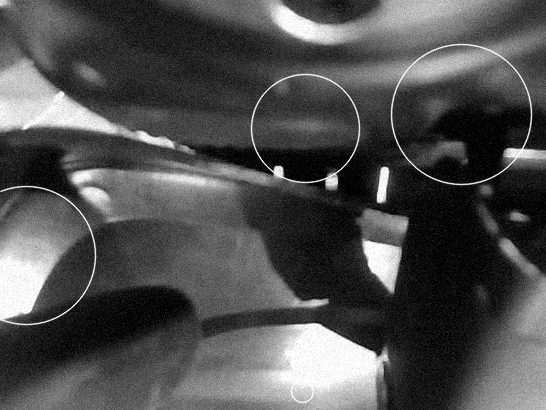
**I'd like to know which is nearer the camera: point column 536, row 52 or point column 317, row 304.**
point column 536, row 52

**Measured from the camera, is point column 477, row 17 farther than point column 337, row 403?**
No.

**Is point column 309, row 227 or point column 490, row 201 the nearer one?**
point column 490, row 201

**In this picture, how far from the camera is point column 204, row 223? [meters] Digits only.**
0.098

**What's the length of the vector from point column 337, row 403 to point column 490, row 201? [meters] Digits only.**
0.114

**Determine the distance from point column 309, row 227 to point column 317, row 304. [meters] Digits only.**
0.033

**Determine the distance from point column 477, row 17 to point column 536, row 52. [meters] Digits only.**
0.009

